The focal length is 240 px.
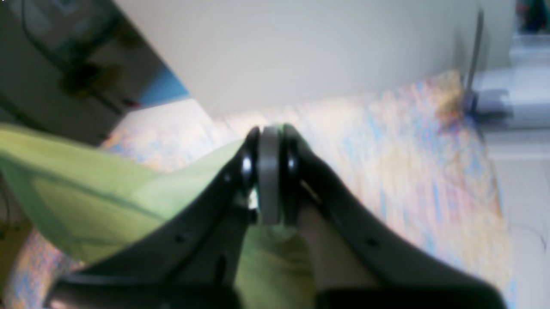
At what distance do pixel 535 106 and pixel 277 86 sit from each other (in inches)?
20.24

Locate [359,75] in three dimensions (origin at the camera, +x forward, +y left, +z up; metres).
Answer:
(0.546, -0.197, 0.185)

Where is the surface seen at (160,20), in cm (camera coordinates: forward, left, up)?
(57.6, 28.1, 33.2)

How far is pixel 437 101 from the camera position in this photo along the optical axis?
19.30 inches

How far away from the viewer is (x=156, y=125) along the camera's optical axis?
93.6 centimetres

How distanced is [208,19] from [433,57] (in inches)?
19.44

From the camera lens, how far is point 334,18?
0.47m

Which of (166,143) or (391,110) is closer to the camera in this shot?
(391,110)

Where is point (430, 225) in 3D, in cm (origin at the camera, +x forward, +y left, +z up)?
(37.6, -25.0, -11.3)

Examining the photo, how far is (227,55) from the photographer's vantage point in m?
0.60

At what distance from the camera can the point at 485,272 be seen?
0.32 metres

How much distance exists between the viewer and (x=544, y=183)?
35.0 cm

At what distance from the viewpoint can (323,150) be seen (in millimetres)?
539

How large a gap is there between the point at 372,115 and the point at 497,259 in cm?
33.3

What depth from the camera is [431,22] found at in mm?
429

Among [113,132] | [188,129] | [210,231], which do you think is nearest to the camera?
[210,231]

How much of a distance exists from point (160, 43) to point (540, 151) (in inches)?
32.85

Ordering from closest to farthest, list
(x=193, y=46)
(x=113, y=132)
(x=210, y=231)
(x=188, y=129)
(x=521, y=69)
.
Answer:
(x=210, y=231), (x=521, y=69), (x=193, y=46), (x=188, y=129), (x=113, y=132)

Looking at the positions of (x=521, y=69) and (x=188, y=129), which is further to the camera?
(x=188, y=129)

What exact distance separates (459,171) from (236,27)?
0.53 metres

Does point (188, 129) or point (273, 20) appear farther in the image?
point (188, 129)

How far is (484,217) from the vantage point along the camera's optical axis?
35.5cm
